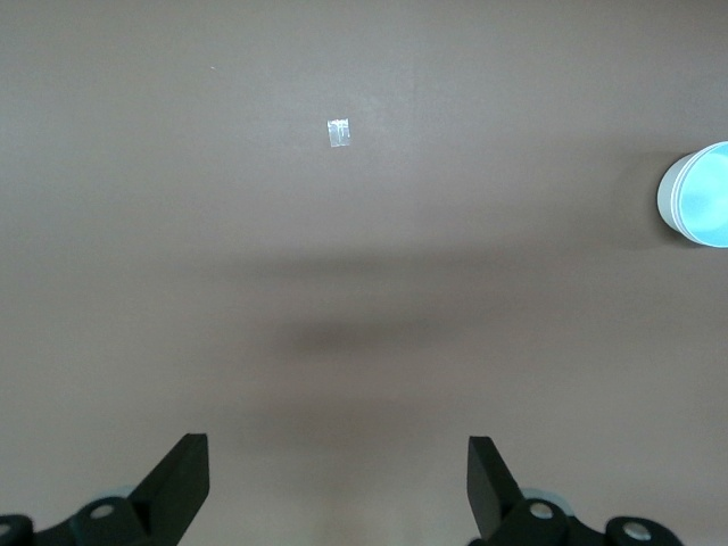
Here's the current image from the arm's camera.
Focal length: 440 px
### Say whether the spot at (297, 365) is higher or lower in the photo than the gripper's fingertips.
In the photo, the spot at (297, 365) appears higher than the gripper's fingertips.

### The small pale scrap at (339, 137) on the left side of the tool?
yes

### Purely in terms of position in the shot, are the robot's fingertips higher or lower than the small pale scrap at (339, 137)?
In the shot, the robot's fingertips appear lower than the small pale scrap at (339, 137).

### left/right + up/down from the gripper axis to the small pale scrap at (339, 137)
The gripper should go 23 mm to the left and 196 mm up.

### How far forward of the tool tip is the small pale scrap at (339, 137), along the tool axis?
Something like 373 mm.

